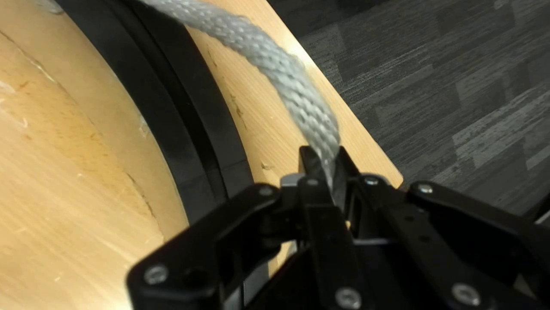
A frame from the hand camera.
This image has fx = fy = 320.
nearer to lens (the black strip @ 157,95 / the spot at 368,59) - The black strip @ 157,95
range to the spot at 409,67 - 146.5 cm
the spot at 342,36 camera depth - 132.1 cm
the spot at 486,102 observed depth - 166.4 cm
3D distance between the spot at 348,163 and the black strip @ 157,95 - 16.8 cm
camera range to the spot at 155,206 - 27.3 cm
